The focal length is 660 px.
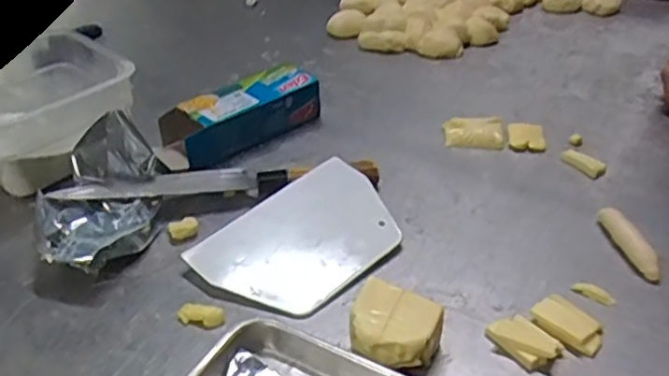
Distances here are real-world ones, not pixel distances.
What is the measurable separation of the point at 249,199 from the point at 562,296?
1.023 feet

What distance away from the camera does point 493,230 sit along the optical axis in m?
0.63

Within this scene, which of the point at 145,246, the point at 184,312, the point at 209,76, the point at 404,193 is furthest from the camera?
the point at 209,76

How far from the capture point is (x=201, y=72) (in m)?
0.92

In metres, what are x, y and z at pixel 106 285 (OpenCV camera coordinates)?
(-0.200, 0.086, 0.583)

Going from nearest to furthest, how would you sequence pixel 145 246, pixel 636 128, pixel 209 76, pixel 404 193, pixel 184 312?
pixel 184 312
pixel 145 246
pixel 404 193
pixel 636 128
pixel 209 76

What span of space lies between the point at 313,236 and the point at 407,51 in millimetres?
417

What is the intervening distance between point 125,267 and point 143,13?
0.63m

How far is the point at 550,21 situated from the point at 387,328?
70.5 centimetres

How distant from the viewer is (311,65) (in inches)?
35.21

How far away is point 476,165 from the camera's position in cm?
71.7

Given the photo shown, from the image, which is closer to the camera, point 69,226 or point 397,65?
point 69,226

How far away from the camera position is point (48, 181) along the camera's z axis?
672mm

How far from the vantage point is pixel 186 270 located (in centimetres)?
58.8

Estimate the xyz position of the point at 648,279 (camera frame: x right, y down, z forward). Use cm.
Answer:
(27.0, 7.8, 57.0)

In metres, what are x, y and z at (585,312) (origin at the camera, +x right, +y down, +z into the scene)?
(0.203, 0.101, 0.535)

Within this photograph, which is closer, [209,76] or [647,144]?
[647,144]

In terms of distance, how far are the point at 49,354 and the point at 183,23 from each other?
0.67 m

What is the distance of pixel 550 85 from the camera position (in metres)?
0.85

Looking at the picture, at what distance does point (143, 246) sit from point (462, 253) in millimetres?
293

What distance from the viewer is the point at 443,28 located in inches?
37.04

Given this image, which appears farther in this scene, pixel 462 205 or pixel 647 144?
pixel 647 144

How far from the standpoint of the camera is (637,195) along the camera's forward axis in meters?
0.66
